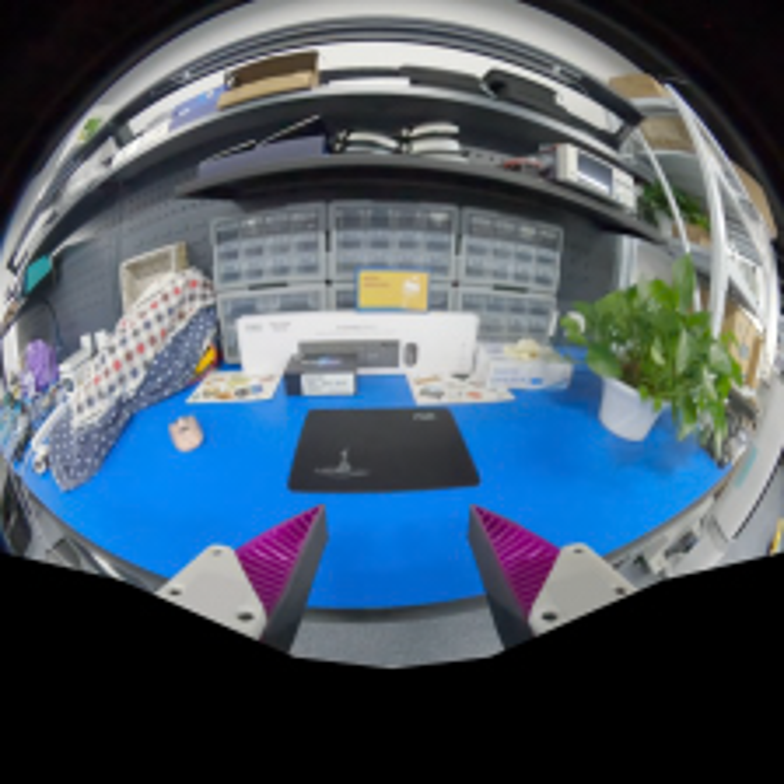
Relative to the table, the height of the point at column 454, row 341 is 8.2 centimetres.
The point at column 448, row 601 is 0.0 centimetres above the table.
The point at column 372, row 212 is 36.2 centimetres above the table.
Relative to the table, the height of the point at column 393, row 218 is 34.9 centimetres.
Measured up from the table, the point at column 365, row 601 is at 0.0 centimetres.
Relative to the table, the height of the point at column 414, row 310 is 15.1 centimetres.
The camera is 30.4 centimetres above the table.
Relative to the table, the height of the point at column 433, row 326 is 11.7 centimetres.
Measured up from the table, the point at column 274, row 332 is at 11.0 centimetres.
